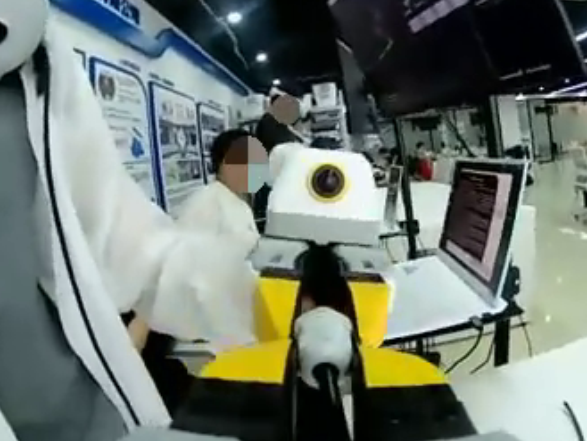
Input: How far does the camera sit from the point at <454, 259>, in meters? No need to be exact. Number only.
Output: 0.8
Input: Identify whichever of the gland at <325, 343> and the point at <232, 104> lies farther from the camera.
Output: point at <232, 104>
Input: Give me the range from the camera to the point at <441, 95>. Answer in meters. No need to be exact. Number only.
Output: 0.7
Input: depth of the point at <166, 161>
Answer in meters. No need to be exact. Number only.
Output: 2.8
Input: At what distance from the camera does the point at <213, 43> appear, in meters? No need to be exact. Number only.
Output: 4.0
